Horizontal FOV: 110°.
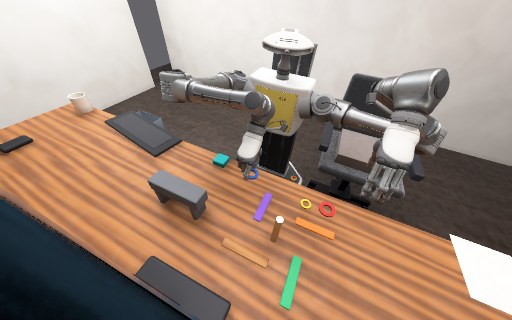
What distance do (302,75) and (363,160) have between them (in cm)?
67.7

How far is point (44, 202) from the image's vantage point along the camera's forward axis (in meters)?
0.663

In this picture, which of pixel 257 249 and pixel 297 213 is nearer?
pixel 257 249

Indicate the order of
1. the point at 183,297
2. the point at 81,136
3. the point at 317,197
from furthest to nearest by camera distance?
the point at 81,136, the point at 317,197, the point at 183,297

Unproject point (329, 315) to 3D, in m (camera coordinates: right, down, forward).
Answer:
(0.196, 0.415, 0.484)

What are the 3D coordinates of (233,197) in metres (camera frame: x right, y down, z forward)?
(-0.090, 0.151, 0.729)

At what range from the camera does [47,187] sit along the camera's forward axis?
0.709 metres

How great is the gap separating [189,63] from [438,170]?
3.841m

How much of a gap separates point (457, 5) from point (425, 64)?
18.89 inches

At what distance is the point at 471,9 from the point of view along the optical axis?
1.599 meters

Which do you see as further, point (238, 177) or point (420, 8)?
point (420, 8)

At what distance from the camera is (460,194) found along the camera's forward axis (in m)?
1.811

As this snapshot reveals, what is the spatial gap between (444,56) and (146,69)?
381.3cm

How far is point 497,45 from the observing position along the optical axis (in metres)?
1.662

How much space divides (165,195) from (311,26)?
2.470 m

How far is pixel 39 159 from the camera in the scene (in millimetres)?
807

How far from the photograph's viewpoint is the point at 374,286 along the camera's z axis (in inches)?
21.21

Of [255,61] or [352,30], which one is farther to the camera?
[255,61]

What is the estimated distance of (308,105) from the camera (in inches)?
32.97

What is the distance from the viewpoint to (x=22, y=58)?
1731mm

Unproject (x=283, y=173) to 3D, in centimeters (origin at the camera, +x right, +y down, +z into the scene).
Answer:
(22.4, 11.0, 147.6)

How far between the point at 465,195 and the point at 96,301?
277.6 centimetres

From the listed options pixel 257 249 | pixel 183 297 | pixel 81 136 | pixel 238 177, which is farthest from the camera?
pixel 81 136
